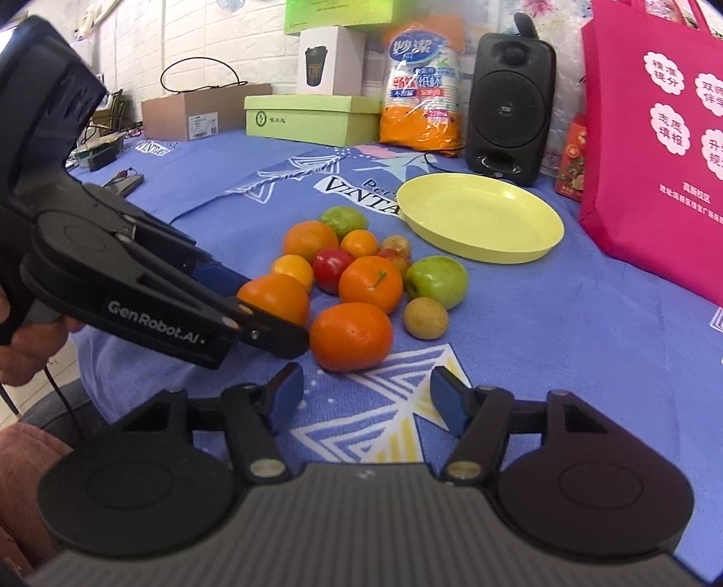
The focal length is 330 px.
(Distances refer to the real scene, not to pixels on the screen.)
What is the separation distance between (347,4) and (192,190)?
0.453 m

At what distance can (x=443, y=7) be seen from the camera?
1.475 feet

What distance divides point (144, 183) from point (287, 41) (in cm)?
52.7

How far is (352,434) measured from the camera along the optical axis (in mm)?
143

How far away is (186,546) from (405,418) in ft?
0.419

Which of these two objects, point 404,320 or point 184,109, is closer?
point 404,320

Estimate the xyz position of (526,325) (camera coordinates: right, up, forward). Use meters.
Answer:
(0.114, -0.025, 0.216)

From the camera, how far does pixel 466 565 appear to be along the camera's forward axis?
34 mm

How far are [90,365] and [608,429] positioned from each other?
0.280 metres

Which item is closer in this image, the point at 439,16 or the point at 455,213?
the point at 455,213

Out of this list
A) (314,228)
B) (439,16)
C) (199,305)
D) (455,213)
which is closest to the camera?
(199,305)

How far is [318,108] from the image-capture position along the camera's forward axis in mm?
527

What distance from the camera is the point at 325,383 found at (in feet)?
0.544

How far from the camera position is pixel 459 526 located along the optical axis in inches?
1.64

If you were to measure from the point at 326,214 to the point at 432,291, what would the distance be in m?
0.126

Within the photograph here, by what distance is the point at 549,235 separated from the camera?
317mm

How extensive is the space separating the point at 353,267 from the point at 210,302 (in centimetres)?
10.1

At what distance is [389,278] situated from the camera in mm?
203

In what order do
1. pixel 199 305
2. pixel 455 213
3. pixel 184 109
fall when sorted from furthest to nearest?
1. pixel 184 109
2. pixel 455 213
3. pixel 199 305

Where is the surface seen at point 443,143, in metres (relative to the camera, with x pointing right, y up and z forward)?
(0.132, 0.245, 0.517)

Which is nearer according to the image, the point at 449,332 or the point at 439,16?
the point at 449,332

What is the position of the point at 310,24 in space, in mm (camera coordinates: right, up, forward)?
(-110, 539, 519)

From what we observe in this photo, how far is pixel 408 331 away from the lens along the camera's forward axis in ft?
0.657
